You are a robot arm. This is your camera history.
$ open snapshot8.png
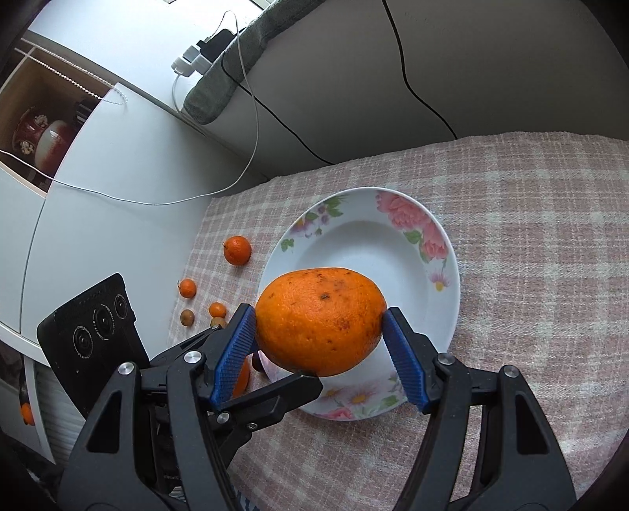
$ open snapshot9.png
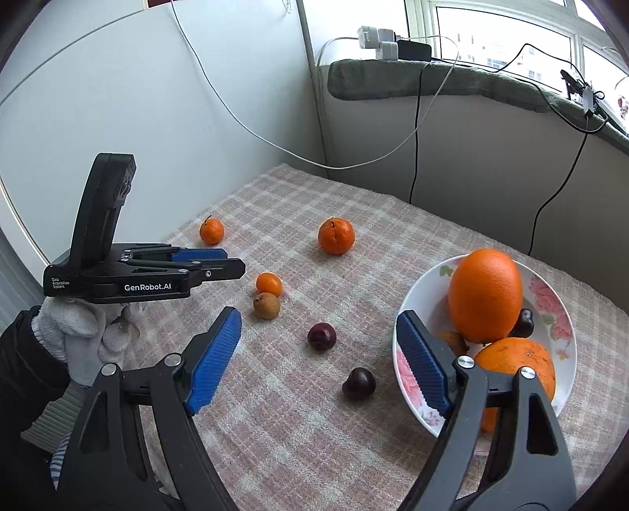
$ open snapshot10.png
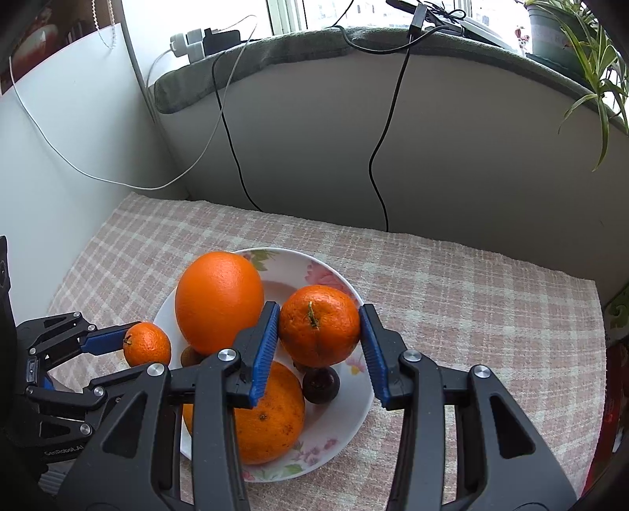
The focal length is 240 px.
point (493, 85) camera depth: 17 centimeters
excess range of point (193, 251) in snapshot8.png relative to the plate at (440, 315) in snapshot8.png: 37 centimeters
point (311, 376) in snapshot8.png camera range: 10 centimeters
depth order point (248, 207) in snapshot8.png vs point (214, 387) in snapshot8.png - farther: Point (248, 207) in snapshot8.png
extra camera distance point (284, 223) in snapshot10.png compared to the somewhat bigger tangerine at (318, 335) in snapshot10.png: 17 centimeters
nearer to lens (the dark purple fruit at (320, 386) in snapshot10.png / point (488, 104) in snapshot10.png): The dark purple fruit at (320, 386) in snapshot10.png
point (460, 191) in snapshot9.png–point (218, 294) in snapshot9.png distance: 40 centimeters
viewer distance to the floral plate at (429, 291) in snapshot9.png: 19 centimeters
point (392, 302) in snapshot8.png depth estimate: 17 centimeters
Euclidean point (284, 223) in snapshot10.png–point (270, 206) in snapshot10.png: 19 centimeters
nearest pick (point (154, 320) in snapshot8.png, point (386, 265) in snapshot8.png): Point (386, 265) in snapshot8.png
